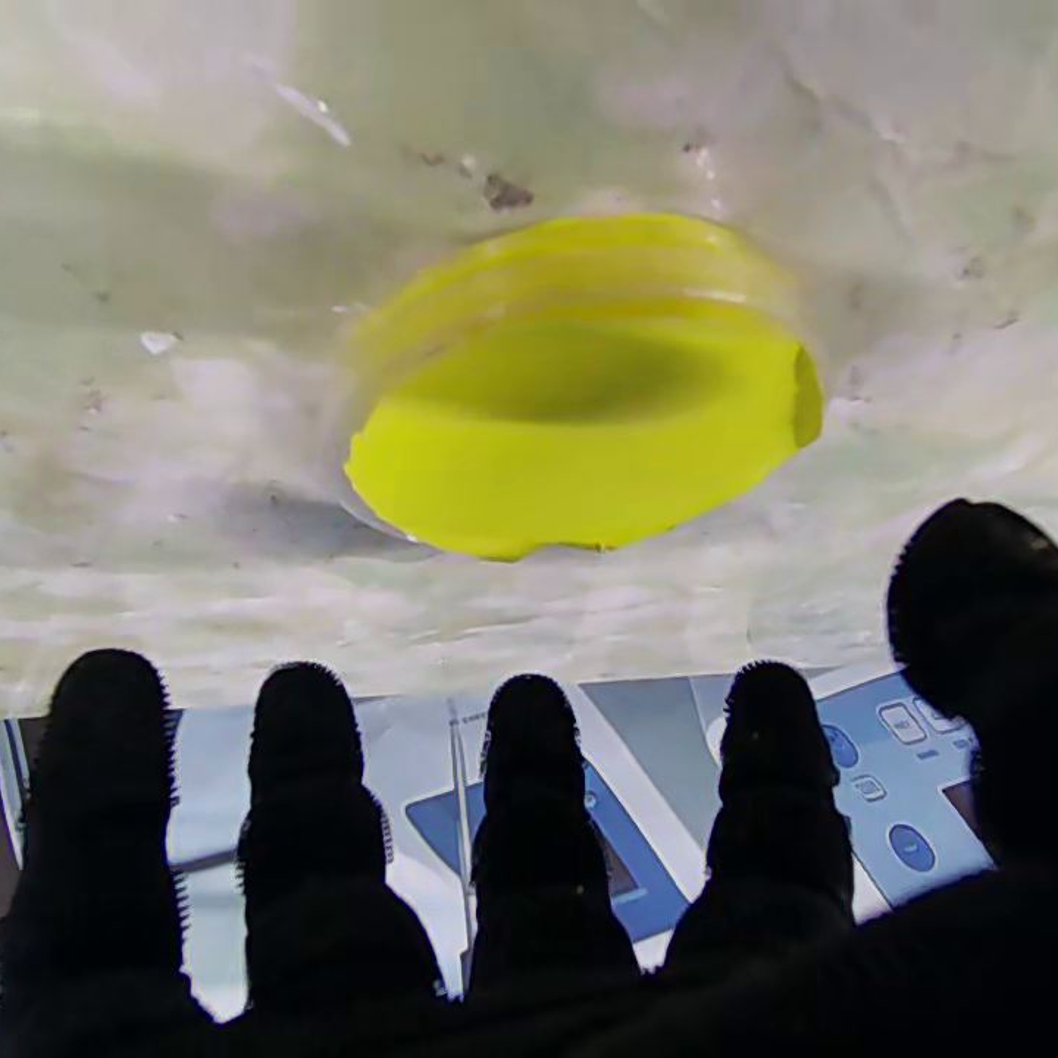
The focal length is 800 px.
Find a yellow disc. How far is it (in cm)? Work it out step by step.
Pixel: (584, 365)
Edge pixels: (348, 452), (790, 325)
Size in pixels = sqrt((790 - 348)**2 + (452 - 325)**2) = 460 px
True size ~ 7.3 cm
Distance = focal length * true size / size in pixels = 800 * 7.3 / 460 = 12.7 cm
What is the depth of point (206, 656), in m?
0.28
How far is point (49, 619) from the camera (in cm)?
22.2
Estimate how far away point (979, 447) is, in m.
0.20
